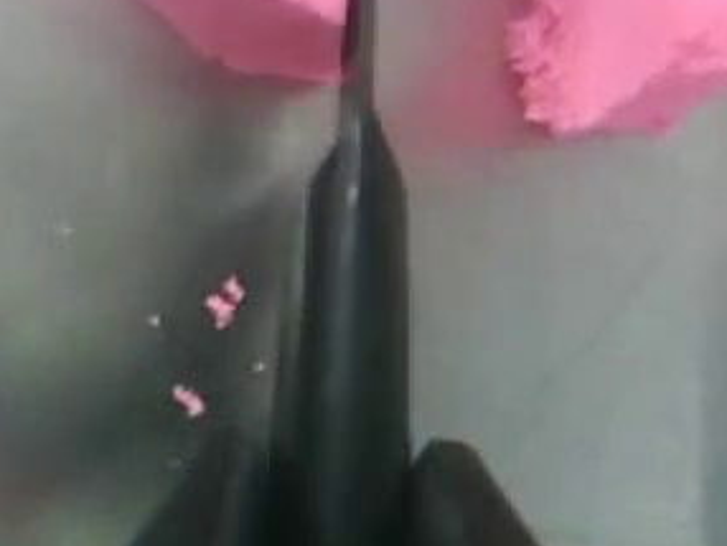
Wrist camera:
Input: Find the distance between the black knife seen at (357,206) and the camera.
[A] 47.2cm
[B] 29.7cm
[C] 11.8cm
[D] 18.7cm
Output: C
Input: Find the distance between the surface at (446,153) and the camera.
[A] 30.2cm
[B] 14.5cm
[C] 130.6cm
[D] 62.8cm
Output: B
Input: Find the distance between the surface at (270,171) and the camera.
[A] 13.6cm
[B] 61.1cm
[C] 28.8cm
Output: A
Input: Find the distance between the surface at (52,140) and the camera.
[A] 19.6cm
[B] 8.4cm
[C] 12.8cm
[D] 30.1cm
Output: C
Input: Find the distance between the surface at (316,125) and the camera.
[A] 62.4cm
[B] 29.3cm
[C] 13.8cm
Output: C
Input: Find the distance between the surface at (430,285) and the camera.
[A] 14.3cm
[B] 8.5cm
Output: A
